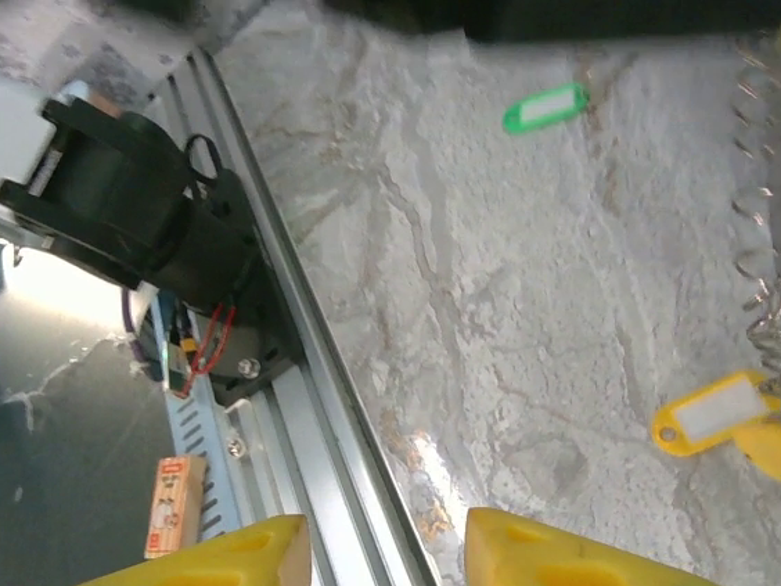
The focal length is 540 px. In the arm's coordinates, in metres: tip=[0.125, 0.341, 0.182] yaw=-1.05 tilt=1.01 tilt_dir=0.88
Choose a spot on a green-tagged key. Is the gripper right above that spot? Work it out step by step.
Green-tagged key: at (557, 104)
Where the gripper would land: (584, 573)
Offset right in the picture ≈ 0.031 m (as if seen from straight overhead; perspective puts the point's pixel left of the landing spot)
Offset up in the picture ≈ 0.241 m
Picture right, in the arm's axes = (cos(yaw), sin(yaw)) = (cos(-1.05), sin(-1.05)) = (0.498, -0.867)
Picture up, in the arm's axes = (-sin(yaw), cos(yaw)) = (0.867, 0.498)
Move = offset right * picture right + offset up * picture up = 0.031 * (0.498, -0.867) + 0.241 * (0.867, 0.498) = (0.224, 0.093) m
Goal = tip + move = (0.125, 0.341) + (0.224, 0.093) = (0.349, 0.434) m
Length of the move = sqrt(0.224^2 + 0.093^2) = 0.243 m
Lined up (within 0.02 m)? 0.243 >= 0.02, so no
